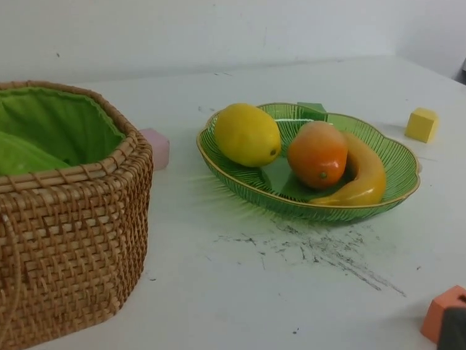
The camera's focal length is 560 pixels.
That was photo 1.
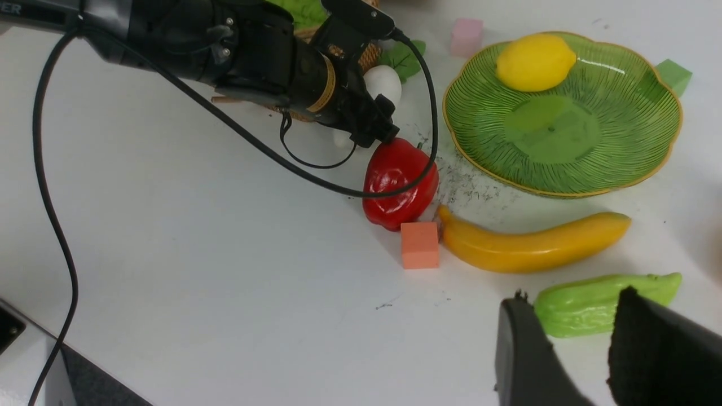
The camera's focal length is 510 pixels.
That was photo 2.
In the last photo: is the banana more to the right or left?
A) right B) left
A)
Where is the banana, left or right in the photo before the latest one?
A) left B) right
B)
